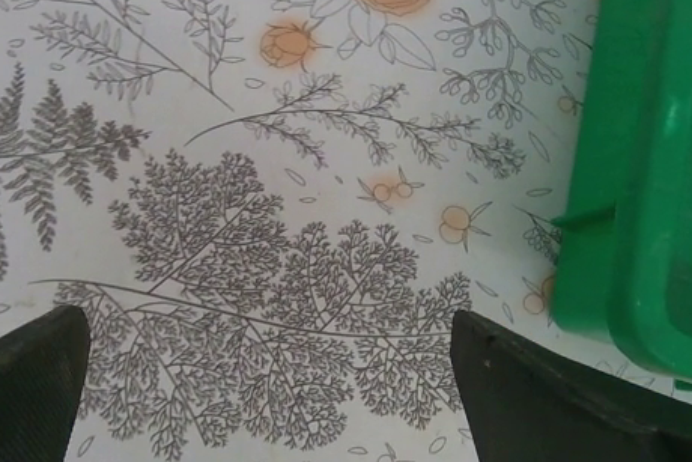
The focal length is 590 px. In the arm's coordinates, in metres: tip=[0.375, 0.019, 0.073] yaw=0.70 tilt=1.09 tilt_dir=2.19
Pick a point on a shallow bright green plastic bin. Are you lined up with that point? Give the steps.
Shallow bright green plastic bin: pixel (653, 264)
Spot straight below the gripper: (242, 336)
Offset right in the picture ~ 0.109 m
Offset up in the picture ~ 0.018 m
Picture right, in the arm's axes = (cos(yaw), sin(yaw)) = (cos(0.70), sin(0.70)) = (0.765, 0.644)
Picture up, in the arm's axes = (-sin(yaw), cos(yaw)) = (-0.644, 0.765)
Move = offset right * picture right + offset up * picture up = 0.109 * (0.765, 0.644) + 0.018 * (-0.644, 0.765) = (0.072, 0.084) m
New position = tip + move = (0.375, 0.019) + (0.072, 0.084) = (0.447, 0.103) m
Length of the move = sqrt(0.072**2 + 0.084**2) = 0.111 m
Lined up (within 0.02 m)? 0.111 >= 0.02, so no
